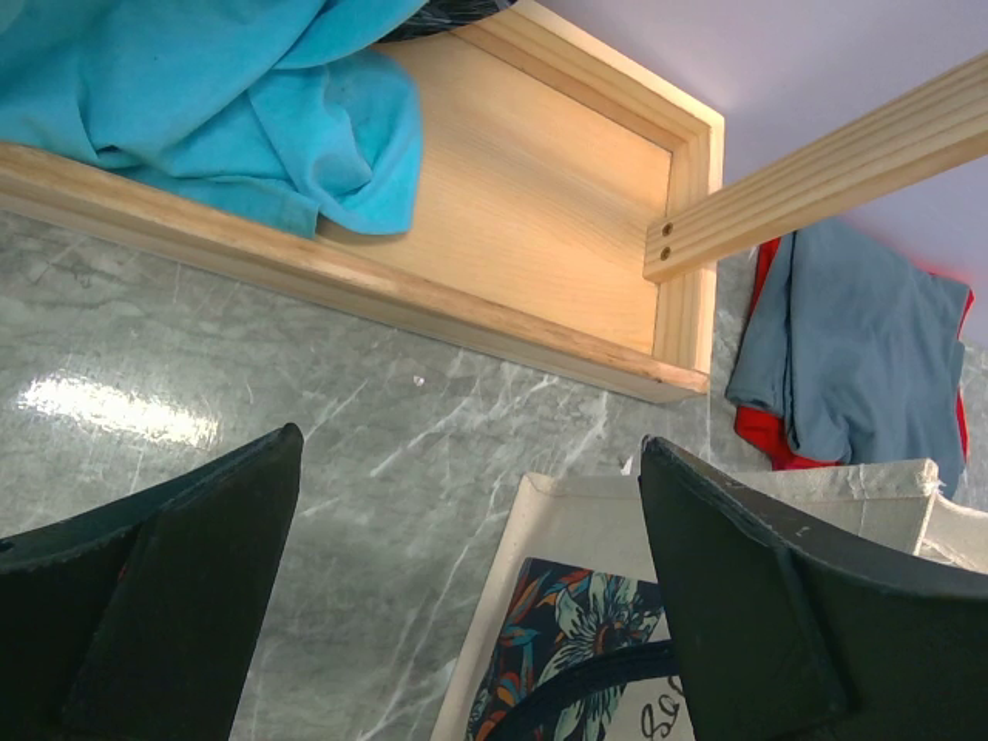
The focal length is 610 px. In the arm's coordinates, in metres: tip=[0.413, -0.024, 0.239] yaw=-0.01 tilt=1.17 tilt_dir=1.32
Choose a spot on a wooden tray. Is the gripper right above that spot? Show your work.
Wooden tray: at (561, 147)
Going straight down, the gripper lands at: (288, 480)
Error right in the picture ≈ 0.177 m
Error up in the picture ≈ 0.257 m
Picture right, in the arm's axes = (cos(yaw), sin(yaw)) = (cos(-0.01), sin(-0.01)) = (1.000, -0.010)
Picture up, in the arm's axes = (-sin(yaw), cos(yaw)) = (0.010, 1.000)
Move = error right * picture right + error up * picture up = 0.177 * (1.000, -0.010) + 0.257 * (0.010, 1.000) = (0.180, 0.255) m
Target = tip + move = (0.413, -0.024) + (0.180, 0.255) = (0.593, 0.231) m
Distance to move = sqrt(0.180^2 + 0.255^2) = 0.312 m
Lined up (within 0.02 m)? 0.312 >= 0.02, so no
